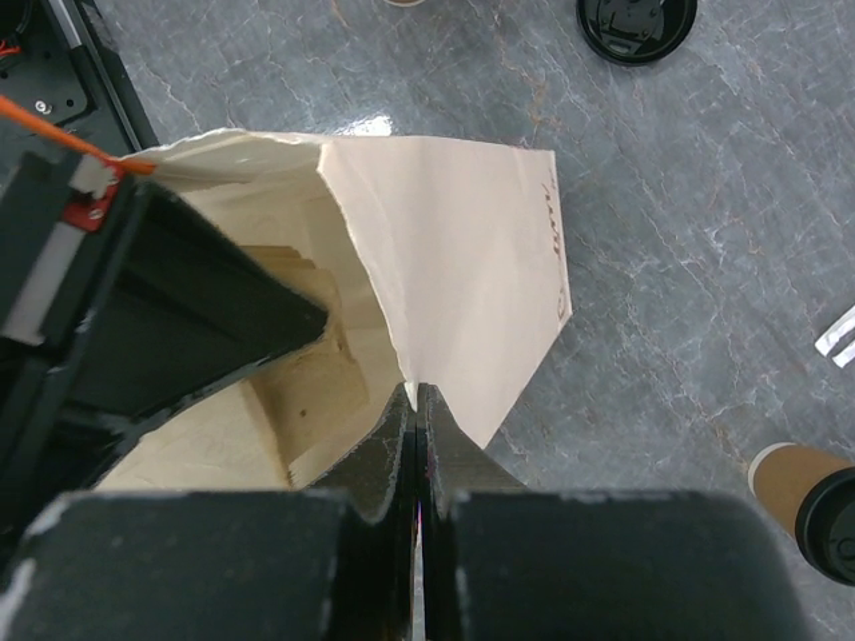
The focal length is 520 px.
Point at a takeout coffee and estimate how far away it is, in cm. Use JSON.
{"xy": [815, 501], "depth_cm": 37.0}
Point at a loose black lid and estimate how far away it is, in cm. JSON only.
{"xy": [637, 20], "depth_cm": 40.9}
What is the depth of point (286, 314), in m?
0.183
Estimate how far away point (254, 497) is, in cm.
3.4
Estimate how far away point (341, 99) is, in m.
0.429
